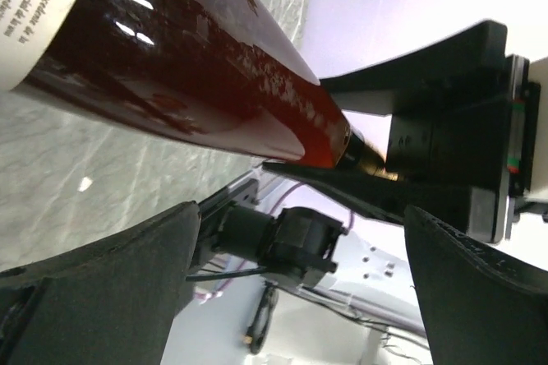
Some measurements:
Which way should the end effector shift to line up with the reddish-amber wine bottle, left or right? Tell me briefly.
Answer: Going by the photo, left.
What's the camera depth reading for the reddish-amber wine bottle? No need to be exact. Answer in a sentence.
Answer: It's about 95 mm away.
